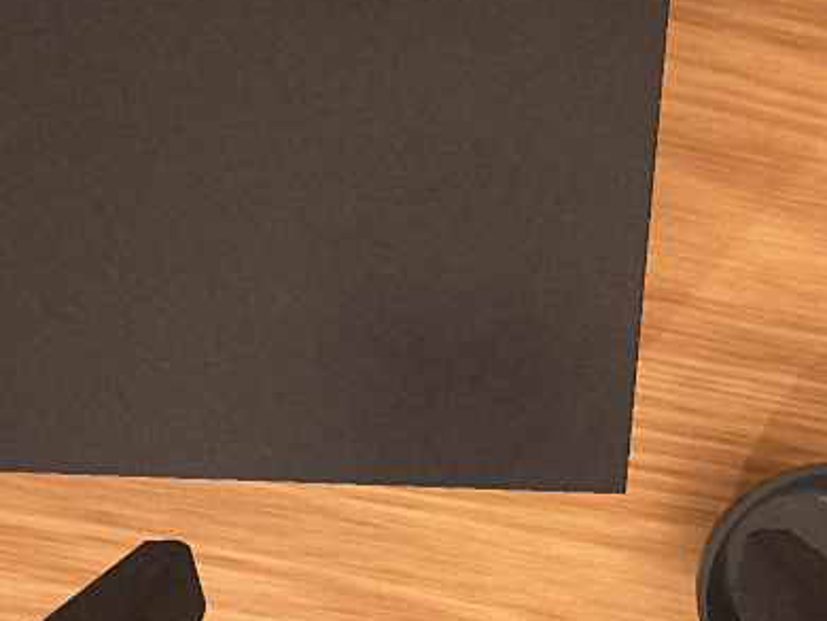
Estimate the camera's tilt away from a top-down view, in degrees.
About 6°
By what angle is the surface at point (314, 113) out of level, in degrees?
About 0°
